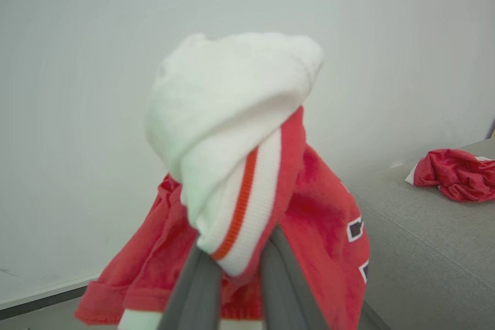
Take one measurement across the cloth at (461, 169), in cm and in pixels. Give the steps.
Real size: about 10.7 cm
Endpoints: (453, 200), (467, 152)
Size in pixels = sqrt((467 - 453)^2 + (200 - 152)^2) = 50 px
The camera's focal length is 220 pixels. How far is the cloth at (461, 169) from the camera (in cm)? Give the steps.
Depth = focal length * real size / size in pixels = 220 * 10.7 / 50 = 47.1 cm
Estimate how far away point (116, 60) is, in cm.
47.8
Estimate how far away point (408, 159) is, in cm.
103.9
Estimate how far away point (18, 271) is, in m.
0.59
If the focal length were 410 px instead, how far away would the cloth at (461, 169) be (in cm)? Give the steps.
Depth = focal length * real size / size in pixels = 410 * 10.7 / 50 = 87.7 cm
